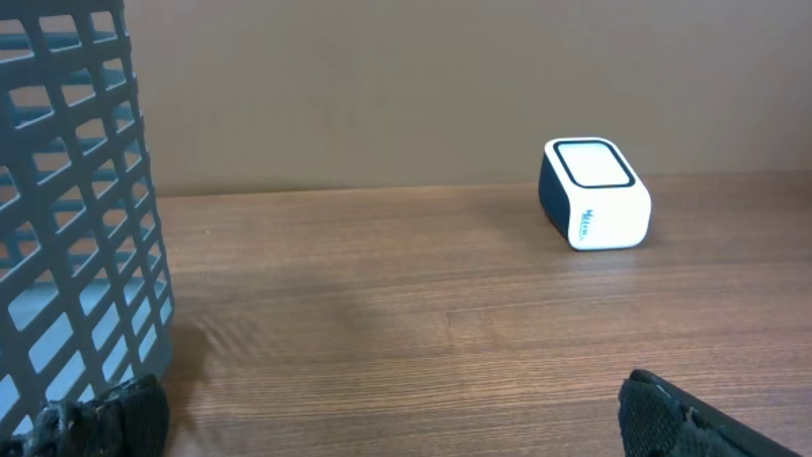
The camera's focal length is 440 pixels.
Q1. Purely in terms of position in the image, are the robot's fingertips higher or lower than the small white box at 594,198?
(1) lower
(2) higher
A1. (1) lower

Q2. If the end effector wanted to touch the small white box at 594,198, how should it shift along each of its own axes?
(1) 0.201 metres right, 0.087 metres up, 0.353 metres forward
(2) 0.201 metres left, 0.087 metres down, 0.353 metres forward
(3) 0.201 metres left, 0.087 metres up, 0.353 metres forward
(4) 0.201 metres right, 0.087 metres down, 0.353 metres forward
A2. (4) 0.201 metres right, 0.087 metres down, 0.353 metres forward

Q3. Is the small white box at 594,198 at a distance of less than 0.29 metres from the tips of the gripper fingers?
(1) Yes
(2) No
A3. (2) No

